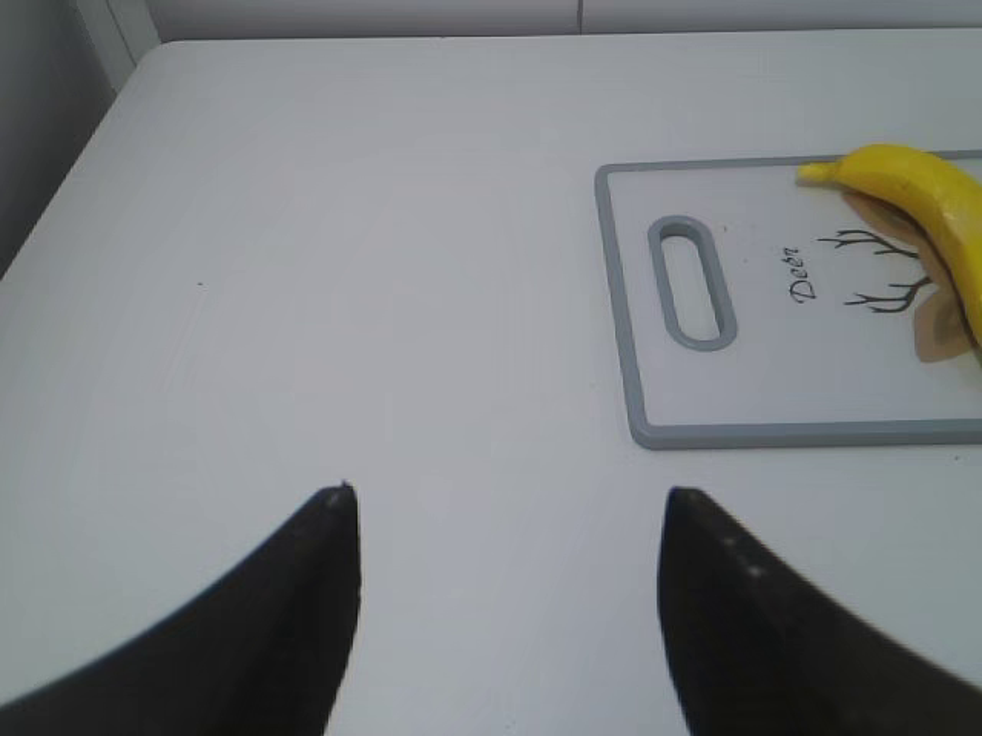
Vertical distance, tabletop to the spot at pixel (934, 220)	0.025 m
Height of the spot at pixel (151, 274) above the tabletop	0.000 m
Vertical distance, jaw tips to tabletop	0.223 m
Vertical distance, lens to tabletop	0.337 m
